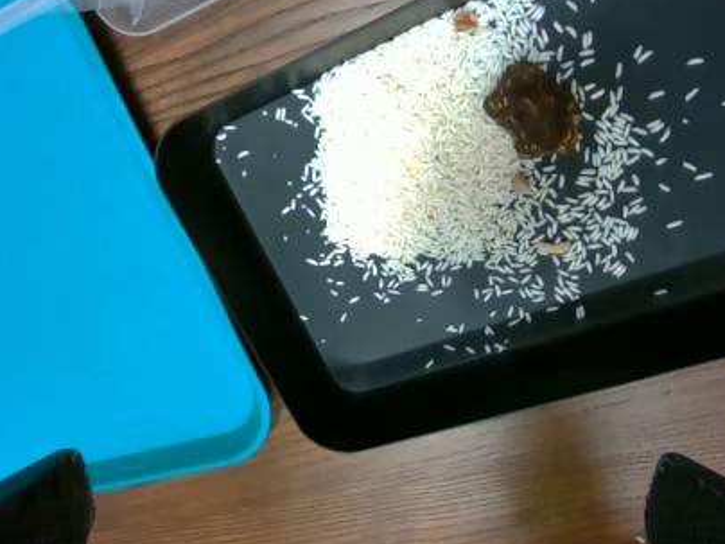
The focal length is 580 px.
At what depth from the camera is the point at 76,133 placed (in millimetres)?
305

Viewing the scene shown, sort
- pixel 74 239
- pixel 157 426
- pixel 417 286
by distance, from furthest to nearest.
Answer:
pixel 157 426, pixel 74 239, pixel 417 286

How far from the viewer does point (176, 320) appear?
13.45 inches

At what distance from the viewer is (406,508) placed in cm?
36.8

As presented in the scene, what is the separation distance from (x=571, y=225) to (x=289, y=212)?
0.455 feet

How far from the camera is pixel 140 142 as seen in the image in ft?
0.944

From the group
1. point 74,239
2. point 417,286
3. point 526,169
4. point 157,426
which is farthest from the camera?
point 157,426

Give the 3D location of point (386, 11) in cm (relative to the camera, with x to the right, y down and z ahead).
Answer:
(1.1, -11.5, 25.6)

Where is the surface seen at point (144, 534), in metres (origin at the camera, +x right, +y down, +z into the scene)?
(-0.160, 0.192, 0.427)

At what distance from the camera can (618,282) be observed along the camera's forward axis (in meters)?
0.283

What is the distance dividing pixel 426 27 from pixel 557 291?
141 millimetres

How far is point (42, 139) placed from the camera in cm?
31.0

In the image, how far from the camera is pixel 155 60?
28.3 cm

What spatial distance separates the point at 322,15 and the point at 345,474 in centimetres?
26.5

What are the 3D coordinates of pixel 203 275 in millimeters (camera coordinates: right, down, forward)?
(-87, 2, 321)

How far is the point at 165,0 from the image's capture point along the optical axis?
266 mm

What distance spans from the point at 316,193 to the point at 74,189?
0.137 m

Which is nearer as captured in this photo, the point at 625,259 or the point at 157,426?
the point at 625,259

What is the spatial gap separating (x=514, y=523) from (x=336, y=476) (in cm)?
11.3

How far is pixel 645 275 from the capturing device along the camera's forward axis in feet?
0.918

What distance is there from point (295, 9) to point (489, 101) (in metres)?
0.097

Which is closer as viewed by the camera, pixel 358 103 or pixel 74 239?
pixel 358 103

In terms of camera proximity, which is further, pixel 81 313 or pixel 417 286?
pixel 81 313
